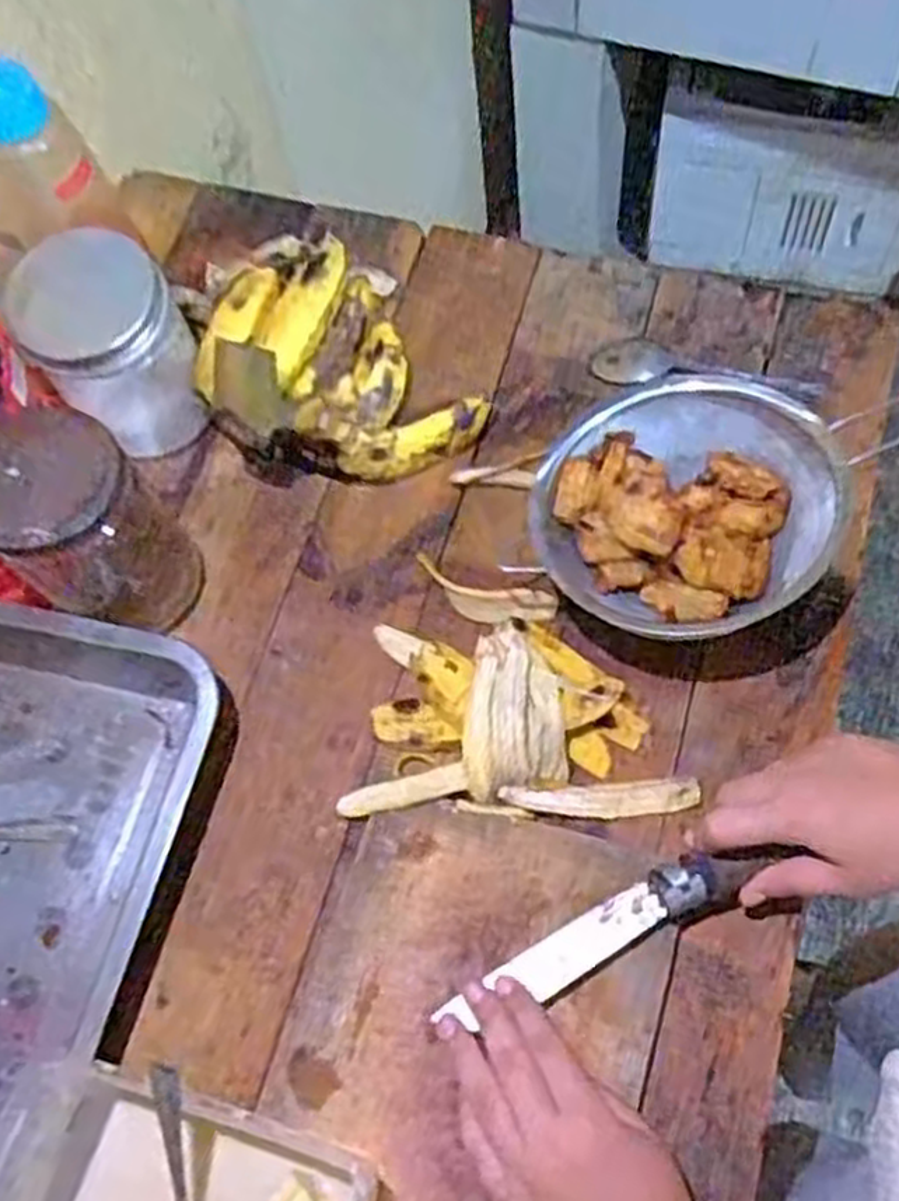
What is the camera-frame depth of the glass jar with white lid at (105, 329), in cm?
59.9
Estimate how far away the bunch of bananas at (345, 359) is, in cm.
62.6
